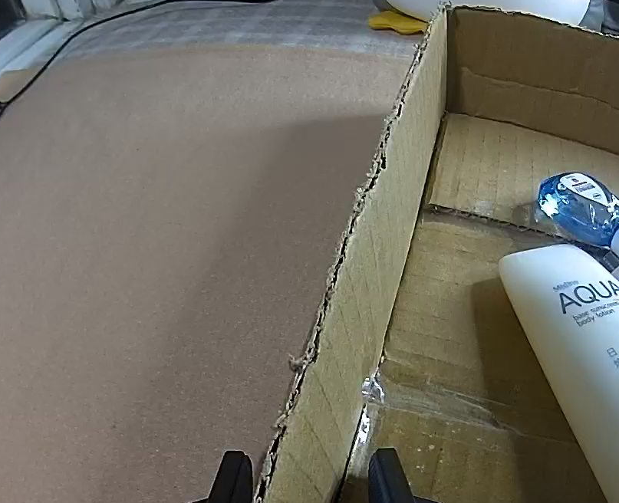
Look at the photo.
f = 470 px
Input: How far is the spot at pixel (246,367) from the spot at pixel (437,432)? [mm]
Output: 66 mm.
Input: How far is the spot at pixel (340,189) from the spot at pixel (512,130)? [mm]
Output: 98 mm.
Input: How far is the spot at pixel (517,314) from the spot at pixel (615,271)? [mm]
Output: 43 mm.
